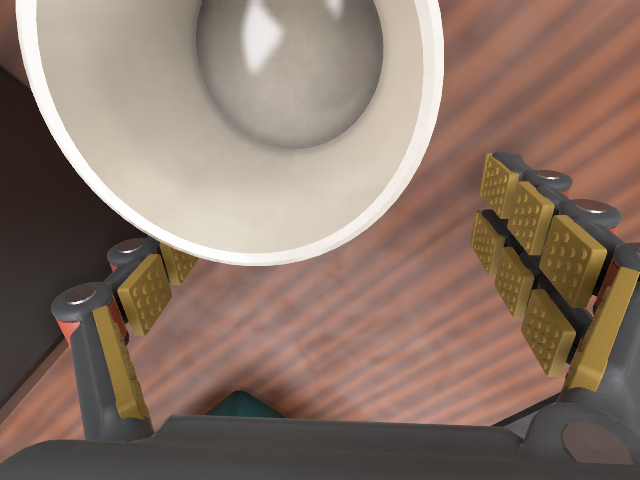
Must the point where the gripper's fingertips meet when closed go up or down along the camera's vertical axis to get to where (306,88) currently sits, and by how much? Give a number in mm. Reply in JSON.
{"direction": "up", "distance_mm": 52}

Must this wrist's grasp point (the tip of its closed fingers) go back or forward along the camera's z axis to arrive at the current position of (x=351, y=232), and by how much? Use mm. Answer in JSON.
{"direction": "back", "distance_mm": 72}

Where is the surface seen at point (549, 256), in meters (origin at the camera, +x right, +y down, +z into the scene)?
(0.066, 0.005, 0.111)

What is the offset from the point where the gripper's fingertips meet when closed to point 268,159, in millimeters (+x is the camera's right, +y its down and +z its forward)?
(-33, -21, -3)

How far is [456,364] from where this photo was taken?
24.9 cm

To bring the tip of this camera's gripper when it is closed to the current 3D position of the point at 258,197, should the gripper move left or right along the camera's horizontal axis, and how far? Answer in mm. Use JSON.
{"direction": "left", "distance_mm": 33}

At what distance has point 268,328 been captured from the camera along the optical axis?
0.245m

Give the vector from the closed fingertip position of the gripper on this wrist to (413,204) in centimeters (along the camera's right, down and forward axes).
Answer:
(3.6, -0.5, 2.7)

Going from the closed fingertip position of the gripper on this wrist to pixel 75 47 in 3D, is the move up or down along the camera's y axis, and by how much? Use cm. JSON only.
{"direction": "up", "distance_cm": 3.3}

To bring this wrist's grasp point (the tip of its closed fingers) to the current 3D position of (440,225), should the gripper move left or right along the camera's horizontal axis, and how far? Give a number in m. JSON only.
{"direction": "right", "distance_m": 0.052}

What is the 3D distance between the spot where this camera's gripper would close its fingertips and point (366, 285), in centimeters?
6.9

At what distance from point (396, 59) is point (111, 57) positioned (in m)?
0.082

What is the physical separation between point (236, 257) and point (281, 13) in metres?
0.107

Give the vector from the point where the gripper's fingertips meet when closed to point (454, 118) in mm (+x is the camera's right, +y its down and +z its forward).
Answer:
(49, -42, 5)

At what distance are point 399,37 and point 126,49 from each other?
0.259 feet

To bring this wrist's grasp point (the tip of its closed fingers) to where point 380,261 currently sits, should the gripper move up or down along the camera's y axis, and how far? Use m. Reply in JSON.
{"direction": "down", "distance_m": 0.025}

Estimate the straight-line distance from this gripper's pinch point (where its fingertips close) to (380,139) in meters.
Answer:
0.054

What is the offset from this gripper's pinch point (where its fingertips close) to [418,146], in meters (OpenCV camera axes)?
(0.010, -0.007, -0.084)

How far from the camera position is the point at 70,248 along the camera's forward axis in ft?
0.460

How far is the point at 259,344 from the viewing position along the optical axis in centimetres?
25.3
